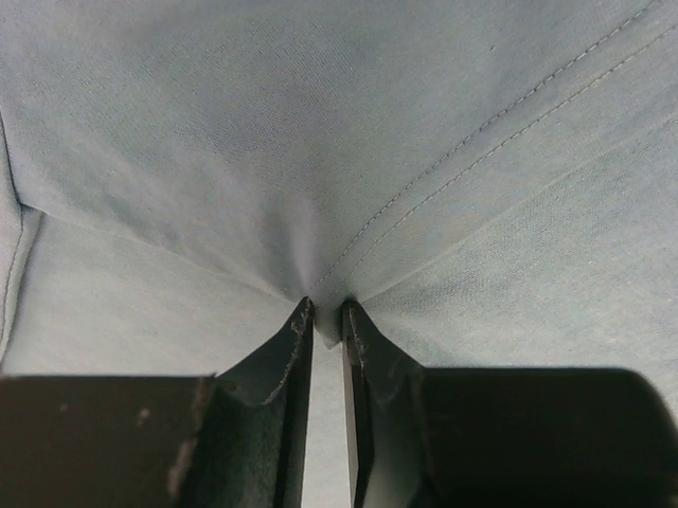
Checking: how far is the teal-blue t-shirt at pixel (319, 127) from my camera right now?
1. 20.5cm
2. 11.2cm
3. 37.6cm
2. 11.2cm
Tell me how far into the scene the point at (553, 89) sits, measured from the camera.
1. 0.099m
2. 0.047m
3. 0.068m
1. 0.099m
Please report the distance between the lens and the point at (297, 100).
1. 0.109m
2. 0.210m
1. 0.109m
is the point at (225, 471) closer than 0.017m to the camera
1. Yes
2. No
2. No
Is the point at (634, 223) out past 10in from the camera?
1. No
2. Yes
1. No
